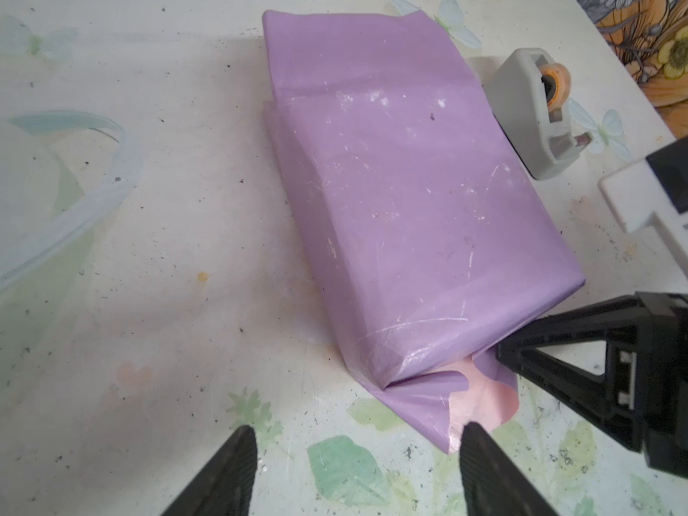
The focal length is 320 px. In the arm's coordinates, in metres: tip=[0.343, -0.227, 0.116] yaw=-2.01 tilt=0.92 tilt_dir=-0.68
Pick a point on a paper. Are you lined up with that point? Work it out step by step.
Paper: pixel (408, 211)
Going straight down, the gripper lands at: (302, 432)
Gap right in the picture ≈ 0.034 m
Gap up in the picture ≈ 0.095 m
Picture right, in the arm's axes = (cos(yaw), sin(yaw)) = (cos(-2.01), sin(-2.01)) = (-0.425, -0.905)
Picture up, in the arm's axes = (-sin(yaw), cos(yaw)) = (0.905, -0.425)
Move = gap right · picture right + gap up · picture up = 0.034 · (-0.425, -0.905) + 0.095 · (0.905, -0.425) = (0.072, -0.071) m
New position = tip + move = (0.343, -0.227) + (0.072, -0.071) = (0.415, -0.298) m
Length of the move = √(0.072² + (-0.071)²) = 0.101 m
Lined up (within 0.02 m)? 0.101 ≥ 0.02, so no
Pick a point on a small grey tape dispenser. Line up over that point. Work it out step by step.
Small grey tape dispenser: pixel (536, 118)
Going straight down, the gripper lands at: (302, 432)
Gap right in the picture ≈ 0.203 m
Gap up in the picture ≈ 0.254 m
Picture right, in the arm's axes = (cos(yaw), sin(yaw)) = (cos(-2.01), sin(-2.01)) = (-0.425, -0.905)
Picture up, in the arm's axes = (-sin(yaw), cos(yaw)) = (0.905, -0.425)
Move = gap right · picture right + gap up · picture up = 0.203 · (-0.425, -0.905) + 0.254 · (0.905, -0.425) = (0.144, -0.292) m
New position = tip + move = (0.343, -0.227) + (0.144, -0.292) = (0.487, -0.519) m
Length of the move = √(0.144² + (-0.292)²) = 0.326 m
Lined up already (within 0.02 m)? 0.326 ≥ 0.02, so no
